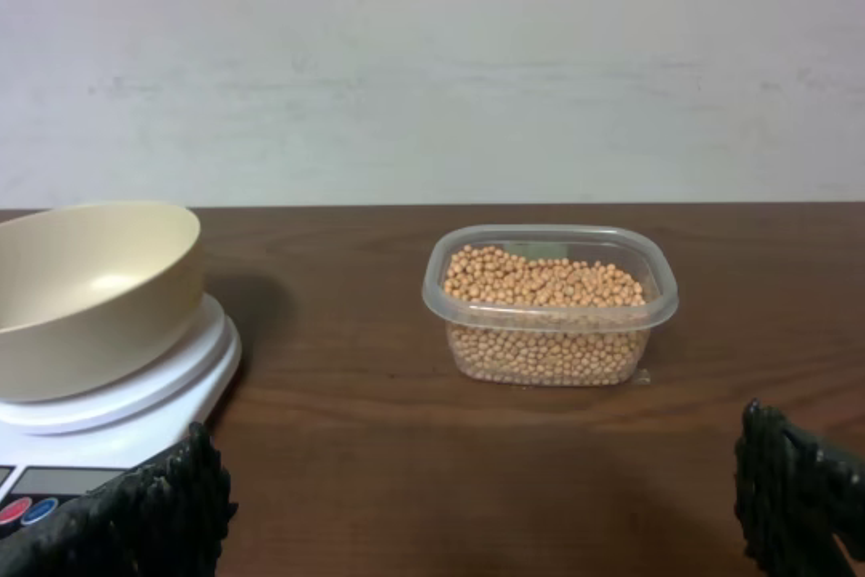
Along the approach direction, how far is the bowl at (80, 274) past the fingertips? Roughly is fine.
0.28 m

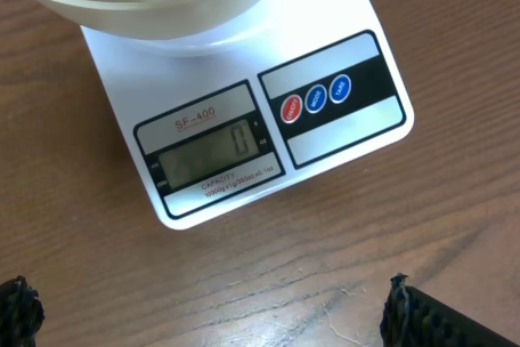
Along the approach direction, how far is the scale at (258, 101) past the fingertips? Roughly is fine.
0.13 m

